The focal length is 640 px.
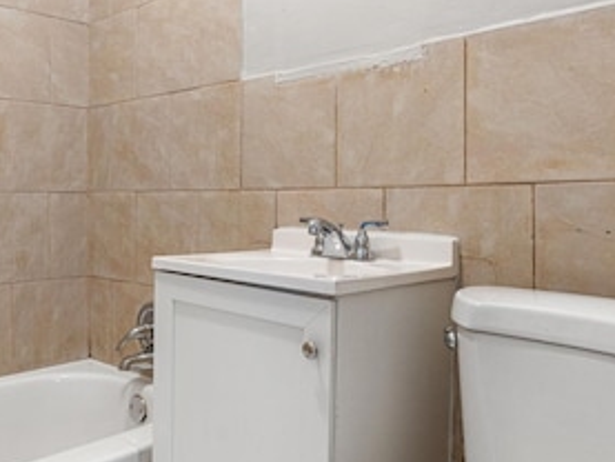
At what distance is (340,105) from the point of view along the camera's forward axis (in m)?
1.54

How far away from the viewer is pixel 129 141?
200 centimetres

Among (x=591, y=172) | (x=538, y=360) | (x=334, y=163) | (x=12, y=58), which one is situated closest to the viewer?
(x=538, y=360)

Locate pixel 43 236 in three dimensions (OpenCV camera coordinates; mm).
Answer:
(-888, 21, 2013)

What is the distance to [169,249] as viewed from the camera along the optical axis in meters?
1.92

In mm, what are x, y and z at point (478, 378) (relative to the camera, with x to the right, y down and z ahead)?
(255, 231, 1114)

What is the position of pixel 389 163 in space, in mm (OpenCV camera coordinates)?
(166, -152, 1475)

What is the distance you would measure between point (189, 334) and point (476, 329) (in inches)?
21.3

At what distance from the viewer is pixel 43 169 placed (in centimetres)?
200

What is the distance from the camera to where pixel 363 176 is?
151 centimetres

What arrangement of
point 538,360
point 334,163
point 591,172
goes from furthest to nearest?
point 334,163, point 591,172, point 538,360

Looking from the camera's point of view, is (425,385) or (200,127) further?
(200,127)

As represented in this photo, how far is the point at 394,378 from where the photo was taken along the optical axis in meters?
1.22

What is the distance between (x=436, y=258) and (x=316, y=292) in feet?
1.29

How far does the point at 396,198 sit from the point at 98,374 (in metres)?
1.18

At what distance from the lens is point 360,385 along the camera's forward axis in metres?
1.15

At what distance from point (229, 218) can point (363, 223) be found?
0.45 meters

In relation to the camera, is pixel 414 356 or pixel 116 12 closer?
pixel 414 356

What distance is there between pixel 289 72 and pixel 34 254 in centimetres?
105

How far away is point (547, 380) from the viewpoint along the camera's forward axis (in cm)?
105

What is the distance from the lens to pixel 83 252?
2152mm

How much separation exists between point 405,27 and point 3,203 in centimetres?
130
